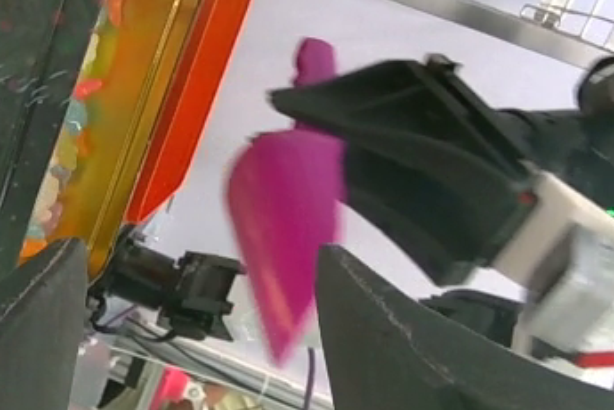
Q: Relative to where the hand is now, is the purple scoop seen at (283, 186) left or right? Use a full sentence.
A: Relative to the end effector, the purple scoop seen at (283, 186) falls on the right.
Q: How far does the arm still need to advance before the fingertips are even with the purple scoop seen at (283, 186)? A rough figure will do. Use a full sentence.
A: For the fingertips to be even with the purple scoop seen at (283, 186), the arm must advance 0.09 metres.
